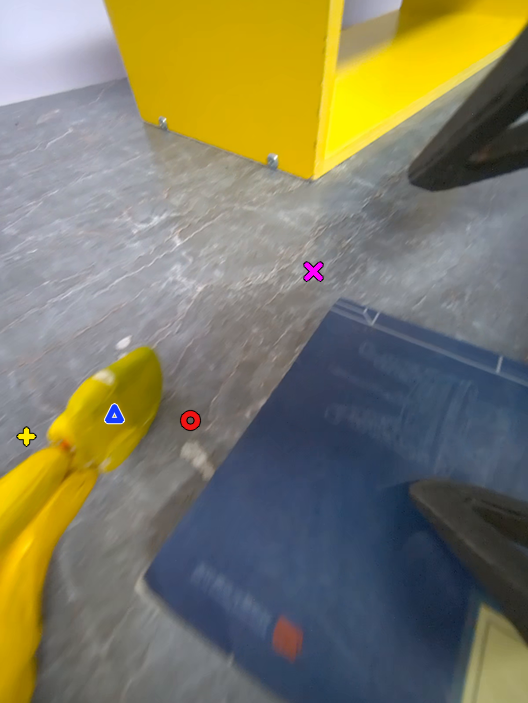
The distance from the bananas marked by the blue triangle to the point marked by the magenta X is 12.1 centimeters.
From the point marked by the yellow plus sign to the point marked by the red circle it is 6.4 centimeters.
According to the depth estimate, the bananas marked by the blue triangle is 9.8 centimeters from the camera.
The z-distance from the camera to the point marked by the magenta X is 16.9 centimeters.
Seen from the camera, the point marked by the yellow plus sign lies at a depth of 12.3 centimeters.
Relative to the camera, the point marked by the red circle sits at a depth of 12.5 centimeters.
